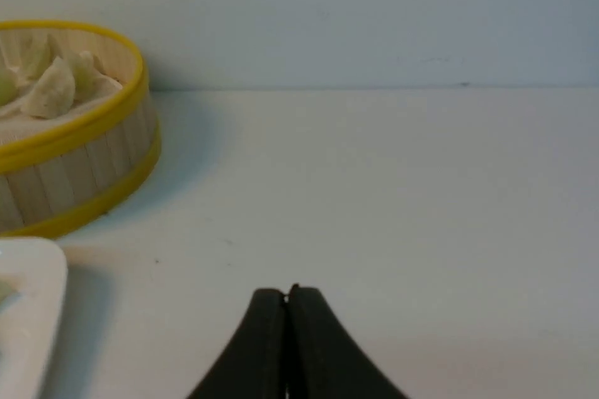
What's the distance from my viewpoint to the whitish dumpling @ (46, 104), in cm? Roughly 48.7 cm.
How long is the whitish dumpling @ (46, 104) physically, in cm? Roughly 5.1 cm.
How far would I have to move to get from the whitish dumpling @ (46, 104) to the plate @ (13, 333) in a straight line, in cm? Roughly 22.7 cm.
